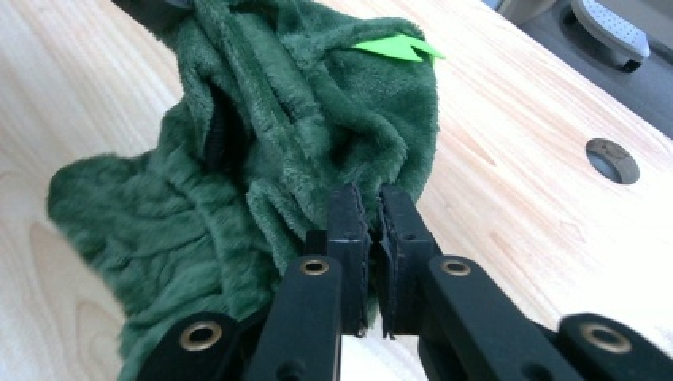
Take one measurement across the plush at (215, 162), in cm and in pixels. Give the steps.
Actual size: about 19.6 cm
Endpoints: (82, 256), (412, 24)
Size in pixels = sqrt((412 - 82)^2 + (256 - 24)^2) = 403 px
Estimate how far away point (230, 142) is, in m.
0.166
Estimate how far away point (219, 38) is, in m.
0.132
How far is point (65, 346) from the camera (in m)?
0.168
